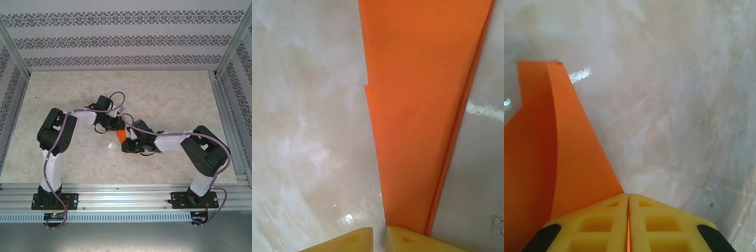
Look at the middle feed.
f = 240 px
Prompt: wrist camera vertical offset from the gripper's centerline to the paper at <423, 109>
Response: A correction of 5.0 centimeters up.

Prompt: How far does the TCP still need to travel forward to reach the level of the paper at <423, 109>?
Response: Around 0.7 centimeters to go.

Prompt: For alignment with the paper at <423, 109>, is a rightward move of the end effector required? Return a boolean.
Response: true

